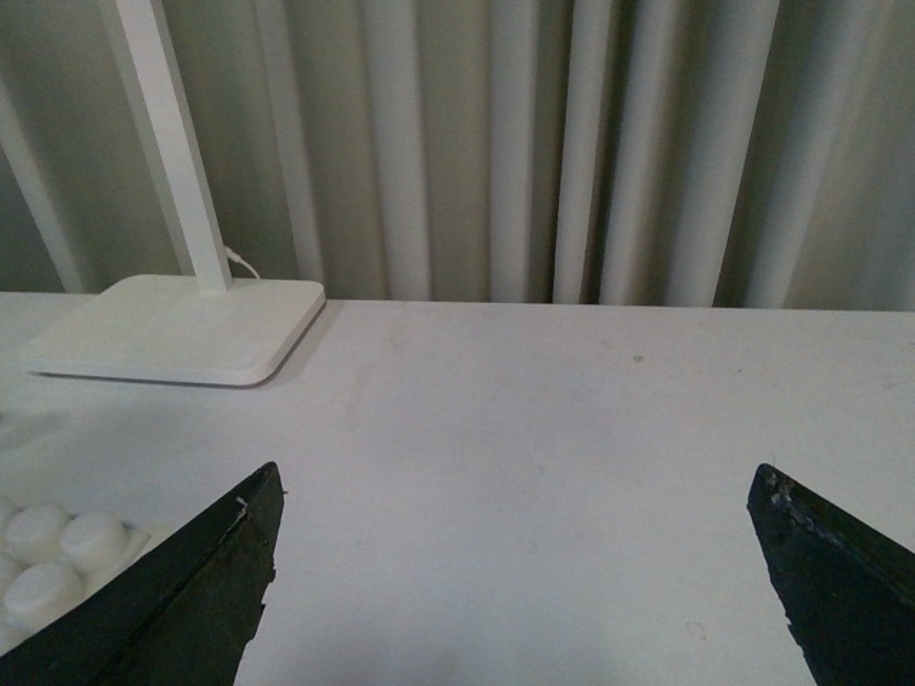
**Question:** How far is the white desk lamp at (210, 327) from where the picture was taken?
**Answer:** 46.1 cm

